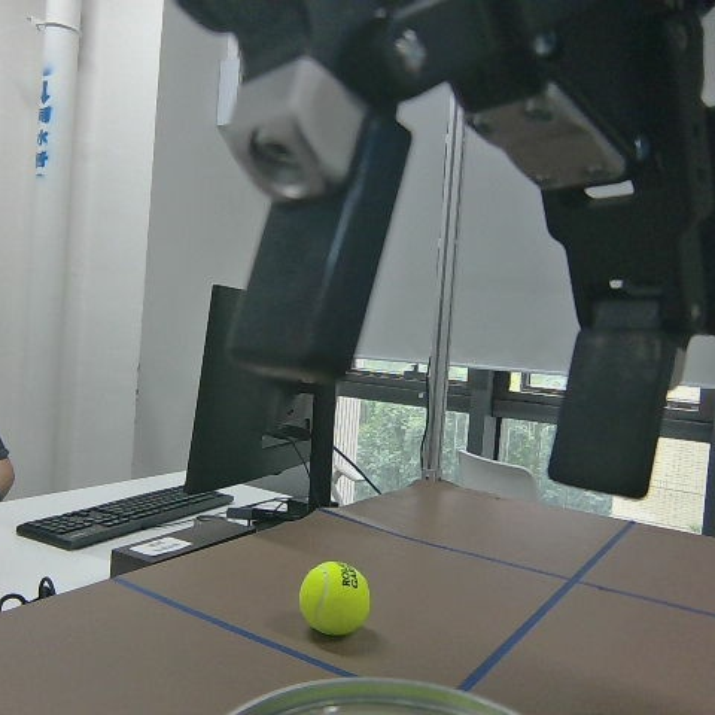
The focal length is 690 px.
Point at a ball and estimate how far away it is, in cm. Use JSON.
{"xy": [335, 592], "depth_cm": 65.4}
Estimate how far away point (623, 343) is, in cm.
18.2
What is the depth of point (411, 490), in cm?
131.4
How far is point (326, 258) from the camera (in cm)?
12.9
